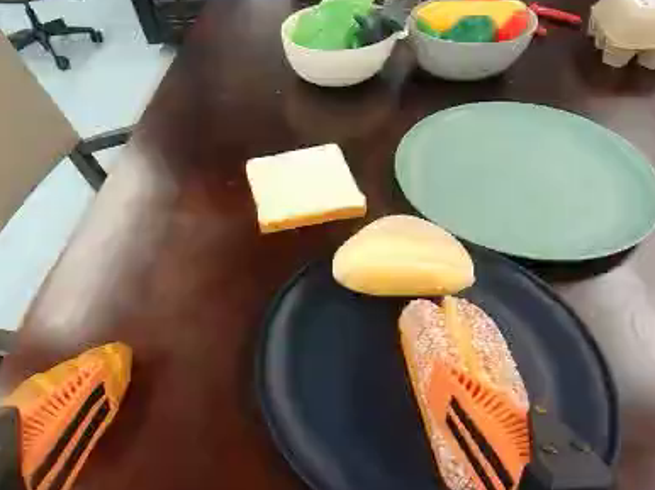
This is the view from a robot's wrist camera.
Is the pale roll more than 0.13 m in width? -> no
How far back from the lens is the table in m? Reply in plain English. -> 0.391 m or so.
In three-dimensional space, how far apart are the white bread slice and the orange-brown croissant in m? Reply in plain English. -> I get 0.261 m.
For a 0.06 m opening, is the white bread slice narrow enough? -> no
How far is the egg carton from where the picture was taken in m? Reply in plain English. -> About 0.516 m.
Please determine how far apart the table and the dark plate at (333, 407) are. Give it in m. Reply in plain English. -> I get 0.190 m.
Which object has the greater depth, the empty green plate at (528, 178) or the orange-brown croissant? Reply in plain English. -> The empty green plate sits farther back.
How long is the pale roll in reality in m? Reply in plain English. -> Best guess, 0.107 m.
